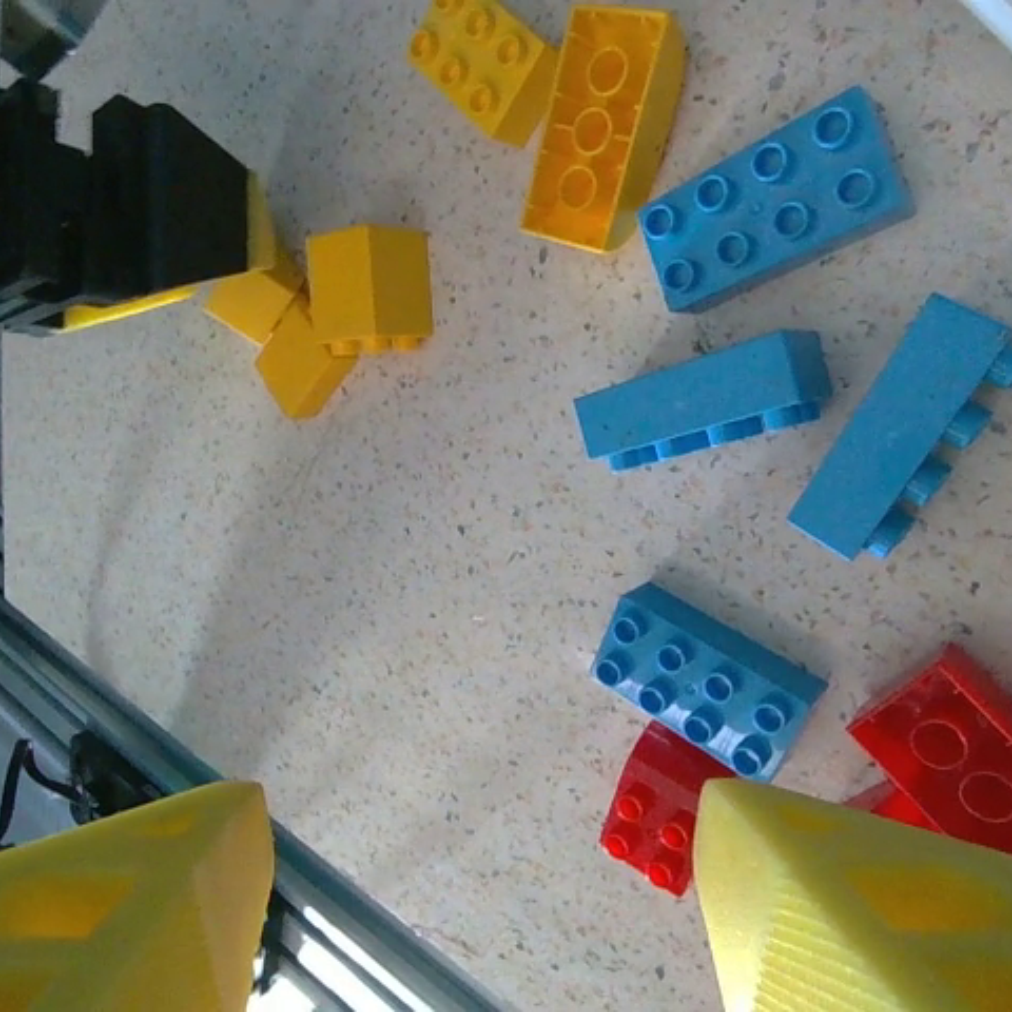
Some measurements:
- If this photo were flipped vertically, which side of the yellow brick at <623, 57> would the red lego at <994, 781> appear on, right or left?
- Right.
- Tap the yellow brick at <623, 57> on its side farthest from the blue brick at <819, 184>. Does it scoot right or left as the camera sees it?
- Right.
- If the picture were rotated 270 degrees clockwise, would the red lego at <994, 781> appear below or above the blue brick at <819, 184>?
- Above.
